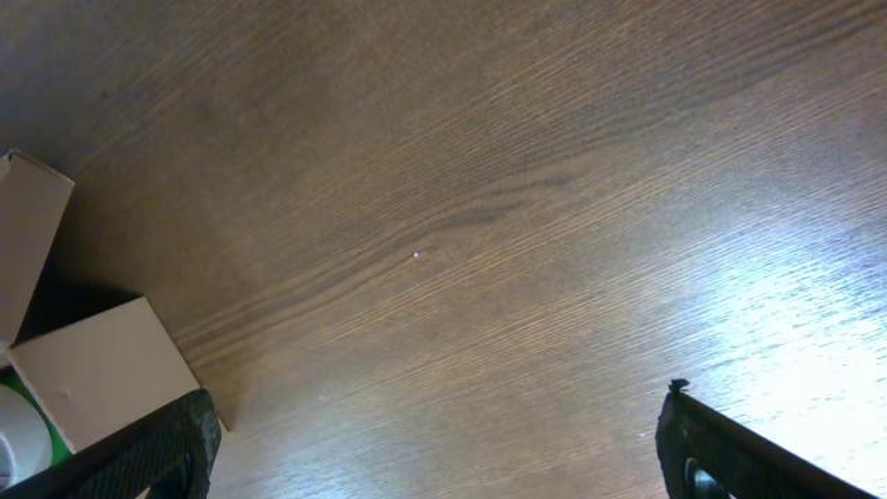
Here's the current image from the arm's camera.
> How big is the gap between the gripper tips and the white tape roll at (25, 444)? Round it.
The fingertips are 40 cm from the white tape roll at (25, 444).
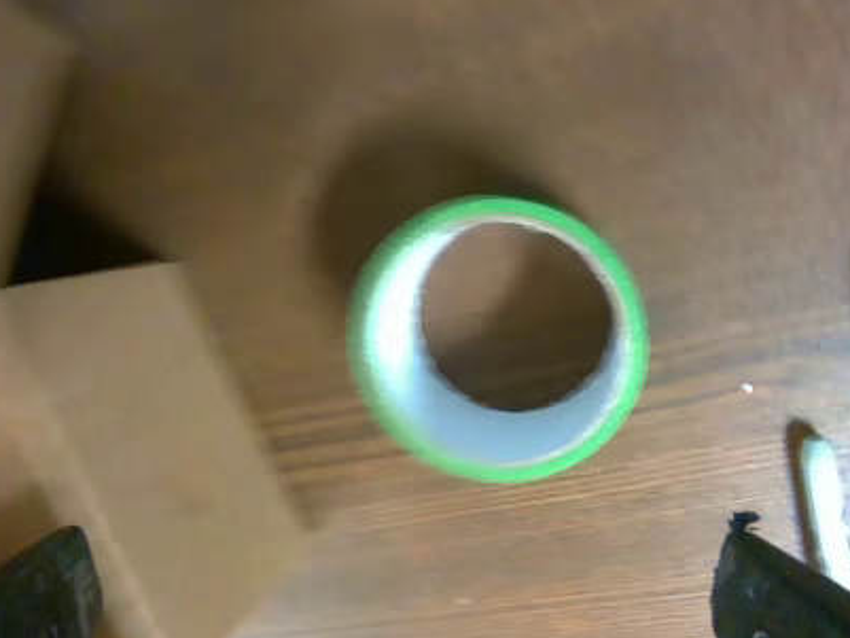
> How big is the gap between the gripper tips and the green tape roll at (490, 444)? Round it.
The fingertips are 14 cm from the green tape roll at (490, 444).
